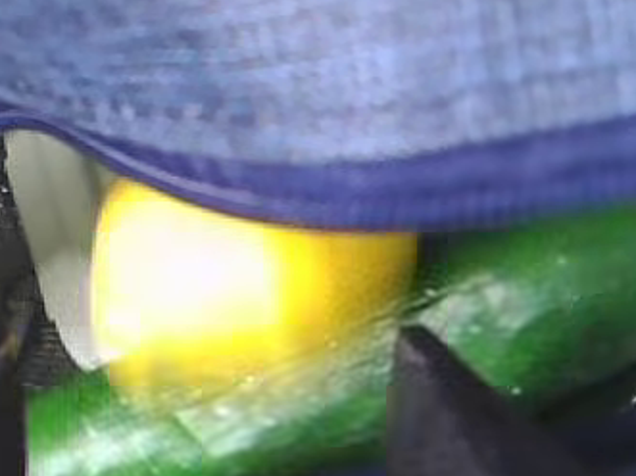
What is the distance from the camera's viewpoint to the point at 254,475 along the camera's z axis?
0.13 metres

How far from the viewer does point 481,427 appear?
96 millimetres

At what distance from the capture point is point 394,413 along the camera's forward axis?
11.1 centimetres

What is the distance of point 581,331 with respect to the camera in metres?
0.13

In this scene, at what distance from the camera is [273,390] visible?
132 millimetres

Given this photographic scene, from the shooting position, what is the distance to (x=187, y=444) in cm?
13.3

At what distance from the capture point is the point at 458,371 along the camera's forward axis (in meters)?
0.11

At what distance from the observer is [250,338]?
13.2 centimetres
